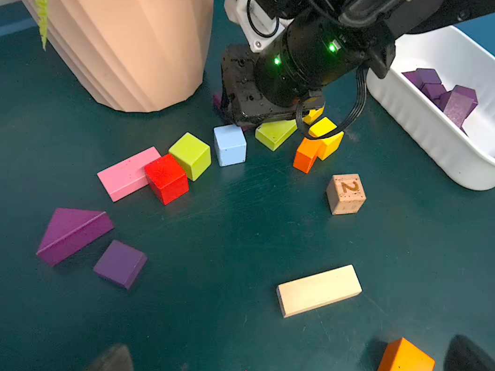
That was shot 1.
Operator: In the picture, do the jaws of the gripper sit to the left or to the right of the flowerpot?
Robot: right
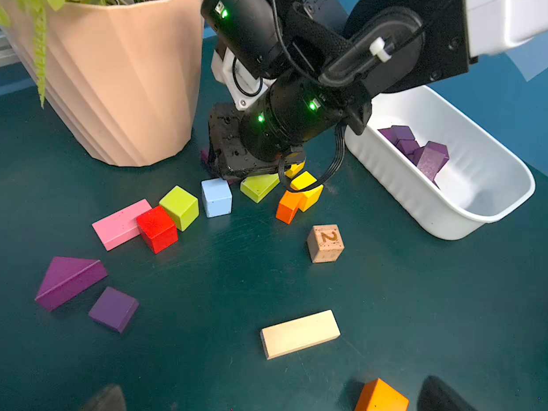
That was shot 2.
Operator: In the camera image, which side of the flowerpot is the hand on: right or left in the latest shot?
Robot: right
